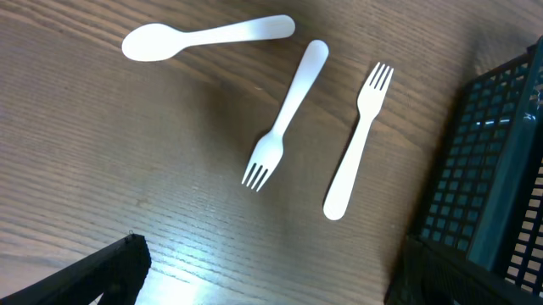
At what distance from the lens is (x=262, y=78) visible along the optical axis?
26.6 cm

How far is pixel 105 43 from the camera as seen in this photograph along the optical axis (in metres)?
0.242

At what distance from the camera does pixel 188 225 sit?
0.817 feet

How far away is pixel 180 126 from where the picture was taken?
25.1cm

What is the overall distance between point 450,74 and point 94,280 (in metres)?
0.355

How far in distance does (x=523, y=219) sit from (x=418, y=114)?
0.503 feet

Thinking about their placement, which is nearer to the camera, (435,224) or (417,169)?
(435,224)

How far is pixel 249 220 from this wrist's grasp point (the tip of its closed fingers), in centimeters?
16.8

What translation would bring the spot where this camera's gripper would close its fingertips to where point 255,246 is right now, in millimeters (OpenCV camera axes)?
(-16, 55, 163)

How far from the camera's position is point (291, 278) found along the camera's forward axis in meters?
0.263

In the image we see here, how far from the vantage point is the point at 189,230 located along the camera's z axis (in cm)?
24.9

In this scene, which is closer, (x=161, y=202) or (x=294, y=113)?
(x=161, y=202)

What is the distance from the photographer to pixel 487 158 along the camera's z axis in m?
0.229

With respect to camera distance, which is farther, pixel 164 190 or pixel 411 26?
pixel 411 26

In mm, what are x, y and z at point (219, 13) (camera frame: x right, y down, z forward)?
(-52, -133, 261)

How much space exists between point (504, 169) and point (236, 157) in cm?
21.8

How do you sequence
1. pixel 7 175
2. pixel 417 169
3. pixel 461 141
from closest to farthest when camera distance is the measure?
1. pixel 7 175
2. pixel 461 141
3. pixel 417 169

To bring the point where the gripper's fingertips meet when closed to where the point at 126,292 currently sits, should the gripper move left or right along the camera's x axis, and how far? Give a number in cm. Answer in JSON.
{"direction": "left", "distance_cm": 4.5}

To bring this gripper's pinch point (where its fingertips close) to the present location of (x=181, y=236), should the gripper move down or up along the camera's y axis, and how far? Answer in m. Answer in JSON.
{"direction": "down", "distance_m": 0.042}

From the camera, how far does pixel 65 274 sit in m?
0.066

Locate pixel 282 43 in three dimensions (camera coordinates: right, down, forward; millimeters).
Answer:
(9, -107, 270)

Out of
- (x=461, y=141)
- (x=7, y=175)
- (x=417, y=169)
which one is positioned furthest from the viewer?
(x=417, y=169)

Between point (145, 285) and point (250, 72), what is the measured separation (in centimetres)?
21.6

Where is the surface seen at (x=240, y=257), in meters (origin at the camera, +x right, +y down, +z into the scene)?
(-0.031, 0.098, 0.256)

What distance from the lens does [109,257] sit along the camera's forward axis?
7.6 cm

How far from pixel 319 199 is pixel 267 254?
2.85 inches

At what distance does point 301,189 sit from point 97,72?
21.3cm
